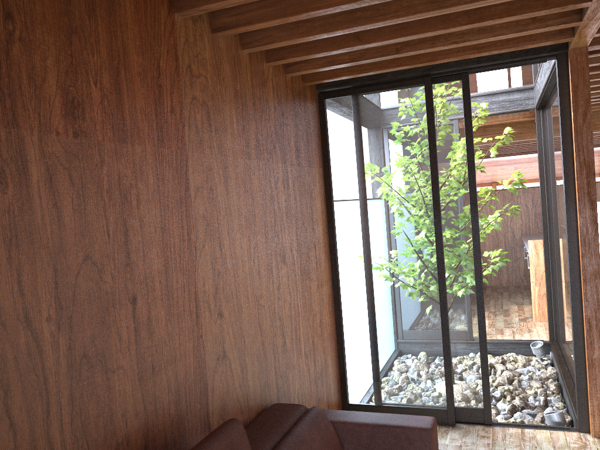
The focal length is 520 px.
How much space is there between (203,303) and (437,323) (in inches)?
73.4

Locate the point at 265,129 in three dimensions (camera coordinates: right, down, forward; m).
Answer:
(-0.23, -0.52, 2.74)

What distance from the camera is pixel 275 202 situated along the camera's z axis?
9.20 feet

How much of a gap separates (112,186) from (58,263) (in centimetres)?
32

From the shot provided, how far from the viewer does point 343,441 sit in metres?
2.45

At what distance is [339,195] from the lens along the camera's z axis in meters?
3.59

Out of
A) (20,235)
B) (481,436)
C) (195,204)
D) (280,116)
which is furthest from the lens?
(481,436)

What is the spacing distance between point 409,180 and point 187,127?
70.0 inches

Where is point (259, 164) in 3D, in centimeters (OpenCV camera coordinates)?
(-25, -32, 264)

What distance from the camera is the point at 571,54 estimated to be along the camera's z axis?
9.88 ft

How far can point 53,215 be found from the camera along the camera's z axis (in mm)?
1409

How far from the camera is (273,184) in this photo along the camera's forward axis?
2.80 m

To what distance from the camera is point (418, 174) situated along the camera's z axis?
339 cm

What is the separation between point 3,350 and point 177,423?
0.79 meters

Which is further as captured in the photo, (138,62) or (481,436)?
(481,436)

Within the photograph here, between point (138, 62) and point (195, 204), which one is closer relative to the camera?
point (138, 62)

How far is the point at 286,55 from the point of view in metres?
2.76

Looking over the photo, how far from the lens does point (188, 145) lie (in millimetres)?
2046

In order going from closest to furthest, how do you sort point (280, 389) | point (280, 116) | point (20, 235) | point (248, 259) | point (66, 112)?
point (20, 235)
point (66, 112)
point (248, 259)
point (280, 389)
point (280, 116)

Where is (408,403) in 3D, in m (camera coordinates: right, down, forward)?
(0.67, 1.19, 3.51)

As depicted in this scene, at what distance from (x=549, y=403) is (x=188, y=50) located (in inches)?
144

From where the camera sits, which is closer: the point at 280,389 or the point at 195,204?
the point at 195,204

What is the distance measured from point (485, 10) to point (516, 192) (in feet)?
5.44
